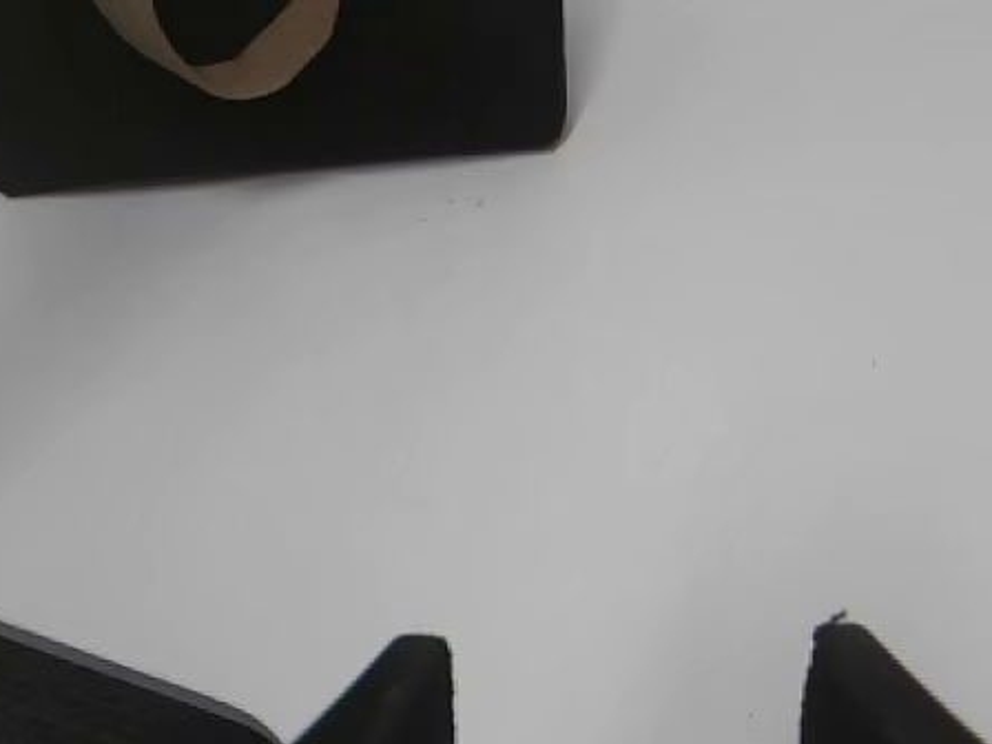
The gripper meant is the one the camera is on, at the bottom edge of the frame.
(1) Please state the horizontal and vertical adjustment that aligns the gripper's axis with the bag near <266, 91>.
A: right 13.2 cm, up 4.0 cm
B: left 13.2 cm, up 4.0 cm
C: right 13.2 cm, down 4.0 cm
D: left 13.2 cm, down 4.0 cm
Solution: B
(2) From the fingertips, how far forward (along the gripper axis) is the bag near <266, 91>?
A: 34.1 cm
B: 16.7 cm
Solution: A
